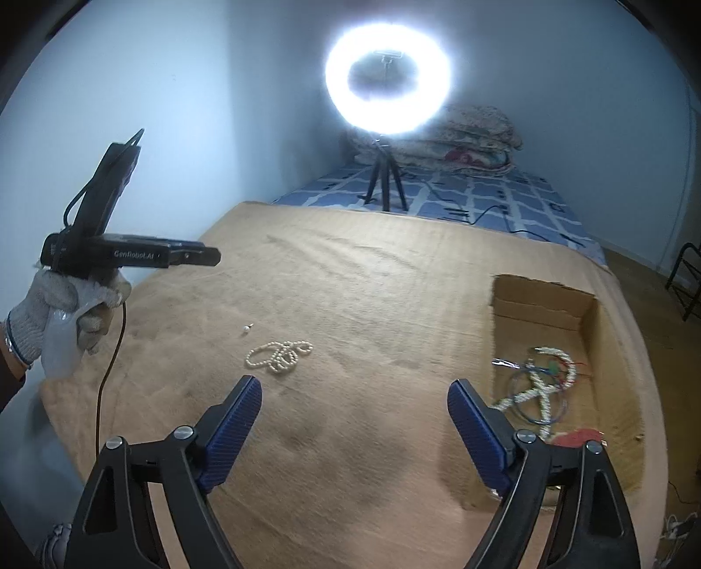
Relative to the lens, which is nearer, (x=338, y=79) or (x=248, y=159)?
(x=338, y=79)

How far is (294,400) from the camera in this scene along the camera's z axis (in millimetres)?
261

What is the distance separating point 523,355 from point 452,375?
95 millimetres

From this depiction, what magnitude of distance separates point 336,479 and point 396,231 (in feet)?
1.502

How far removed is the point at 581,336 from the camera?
0.887ft

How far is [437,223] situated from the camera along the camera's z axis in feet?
1.787

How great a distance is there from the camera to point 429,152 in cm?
97.7

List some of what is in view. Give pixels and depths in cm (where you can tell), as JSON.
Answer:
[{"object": "black cable", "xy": [99, 398]}, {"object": "tripod", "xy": [386, 175], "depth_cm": 57.4}, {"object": "white pearl necklace", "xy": [281, 352]}, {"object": "cardboard box", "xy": [543, 307], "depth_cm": 29.4}]

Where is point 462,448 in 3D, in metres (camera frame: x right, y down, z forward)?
(0.101, 0.131, 0.207)

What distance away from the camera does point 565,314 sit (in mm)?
283

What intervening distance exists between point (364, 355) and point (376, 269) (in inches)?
6.80

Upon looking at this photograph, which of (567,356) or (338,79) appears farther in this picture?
(338,79)

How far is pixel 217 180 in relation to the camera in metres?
0.604

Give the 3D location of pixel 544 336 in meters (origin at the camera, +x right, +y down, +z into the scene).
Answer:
(0.249, 0.041, 0.284)

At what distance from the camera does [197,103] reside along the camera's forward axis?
44.4 cm

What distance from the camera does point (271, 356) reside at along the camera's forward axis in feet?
0.993

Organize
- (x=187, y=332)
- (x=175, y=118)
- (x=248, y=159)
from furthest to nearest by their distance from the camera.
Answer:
(x=248, y=159)
(x=175, y=118)
(x=187, y=332)

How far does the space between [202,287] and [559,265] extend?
26.55 inches
